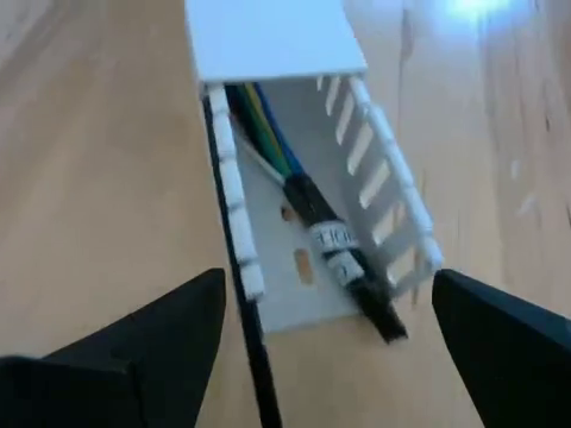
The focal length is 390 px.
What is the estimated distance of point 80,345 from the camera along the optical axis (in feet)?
0.20

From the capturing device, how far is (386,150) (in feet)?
0.39

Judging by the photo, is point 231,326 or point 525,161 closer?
point 231,326

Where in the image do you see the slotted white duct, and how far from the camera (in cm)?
(292, 142), 16.1 cm

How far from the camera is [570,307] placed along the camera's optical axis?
15.2 cm

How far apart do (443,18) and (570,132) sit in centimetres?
9.3

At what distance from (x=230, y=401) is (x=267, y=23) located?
0.12 m

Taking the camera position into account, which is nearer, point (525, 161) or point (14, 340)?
point (14, 340)

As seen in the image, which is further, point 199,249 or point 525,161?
point 525,161

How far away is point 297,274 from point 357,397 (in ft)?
0.15

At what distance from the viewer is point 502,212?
167mm

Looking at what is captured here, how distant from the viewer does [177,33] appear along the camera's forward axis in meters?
0.19

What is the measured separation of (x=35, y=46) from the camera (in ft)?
0.56

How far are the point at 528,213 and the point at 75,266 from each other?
184 millimetres

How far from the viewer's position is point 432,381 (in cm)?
13.1

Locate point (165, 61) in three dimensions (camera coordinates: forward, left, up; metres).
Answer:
(0.178, 0.055, 0.071)

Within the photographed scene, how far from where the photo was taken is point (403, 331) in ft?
0.43

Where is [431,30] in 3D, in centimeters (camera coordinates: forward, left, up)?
(21.4, -8.1, 10.2)
